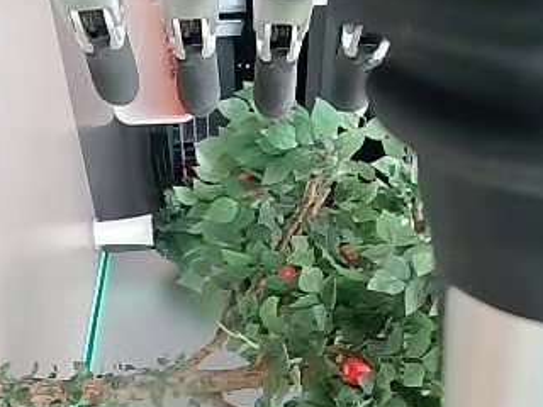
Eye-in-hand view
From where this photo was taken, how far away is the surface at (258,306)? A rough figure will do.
101 centimetres
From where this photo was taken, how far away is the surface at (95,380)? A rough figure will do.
102 centimetres
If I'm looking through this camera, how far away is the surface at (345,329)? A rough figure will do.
88 centimetres
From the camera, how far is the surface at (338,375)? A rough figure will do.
84 centimetres
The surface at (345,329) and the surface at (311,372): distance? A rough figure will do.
9 centimetres
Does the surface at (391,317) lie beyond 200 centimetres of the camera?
no
